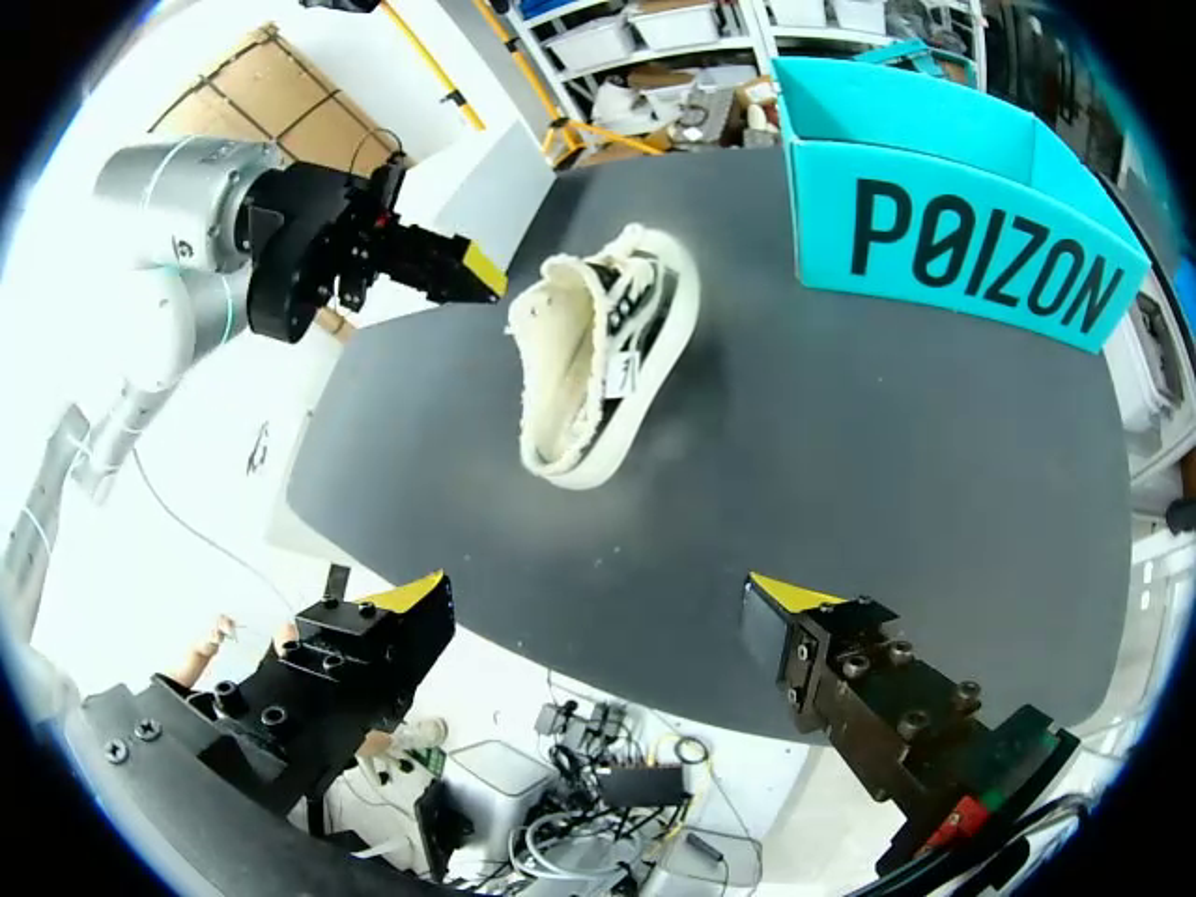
the shoe at (604, 327) width (real) (mm) = 137
depth at the white label at (625, 363) (mm) = 293
